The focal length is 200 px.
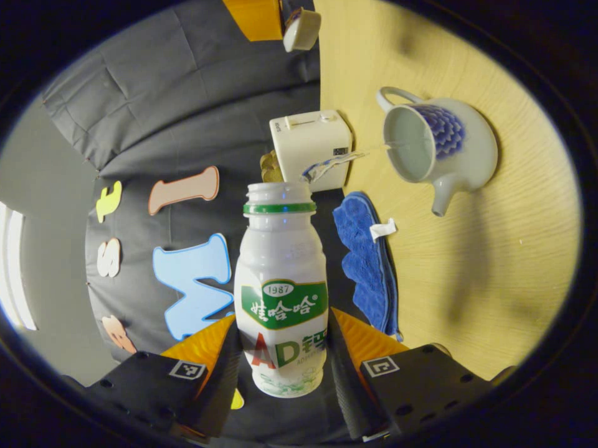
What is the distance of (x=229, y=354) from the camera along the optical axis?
0.081 metres

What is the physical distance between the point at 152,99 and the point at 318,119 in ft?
2.067

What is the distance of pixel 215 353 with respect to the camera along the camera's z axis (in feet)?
0.254

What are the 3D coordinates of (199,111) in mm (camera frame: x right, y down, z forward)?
(-383, -516, 597)

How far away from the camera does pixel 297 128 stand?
0.384 metres

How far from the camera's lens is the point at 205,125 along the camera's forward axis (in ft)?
2.188

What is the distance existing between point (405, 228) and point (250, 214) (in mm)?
293

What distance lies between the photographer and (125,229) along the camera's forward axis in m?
0.613

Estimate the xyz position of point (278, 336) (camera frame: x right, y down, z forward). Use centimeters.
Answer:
(-1.0, 7.0, 9.2)

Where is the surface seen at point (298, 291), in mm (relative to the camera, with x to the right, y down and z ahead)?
(0, 38, 94)

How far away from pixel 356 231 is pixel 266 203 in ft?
1.251

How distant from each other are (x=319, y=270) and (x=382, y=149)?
30.2 centimetres

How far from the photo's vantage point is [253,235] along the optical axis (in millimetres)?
101

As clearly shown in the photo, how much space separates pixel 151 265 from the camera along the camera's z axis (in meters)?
0.566

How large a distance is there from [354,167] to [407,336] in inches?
18.12

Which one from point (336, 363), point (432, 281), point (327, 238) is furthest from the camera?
point (327, 238)

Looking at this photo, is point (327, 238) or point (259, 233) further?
point (327, 238)

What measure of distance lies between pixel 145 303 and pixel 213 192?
0.556m

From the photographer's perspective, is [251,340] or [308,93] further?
[308,93]

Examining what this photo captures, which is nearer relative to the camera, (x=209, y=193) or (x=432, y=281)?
(x=432, y=281)

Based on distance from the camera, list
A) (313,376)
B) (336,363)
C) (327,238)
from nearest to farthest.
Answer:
(336,363) < (313,376) < (327,238)

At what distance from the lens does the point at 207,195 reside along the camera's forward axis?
0.622 meters

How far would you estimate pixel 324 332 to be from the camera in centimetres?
10.8
